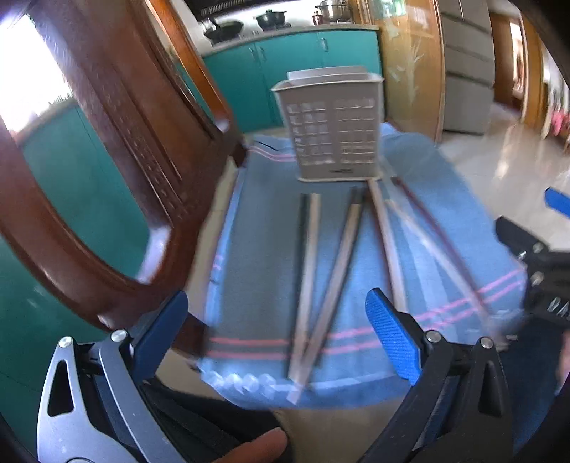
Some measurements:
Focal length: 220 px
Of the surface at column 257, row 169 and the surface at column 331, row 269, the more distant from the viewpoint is the surface at column 257, row 169.
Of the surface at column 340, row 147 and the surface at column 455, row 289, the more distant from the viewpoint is the surface at column 340, row 147.
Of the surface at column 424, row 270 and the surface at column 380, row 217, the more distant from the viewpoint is the surface at column 380, row 217.
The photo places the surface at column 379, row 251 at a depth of 222 mm.
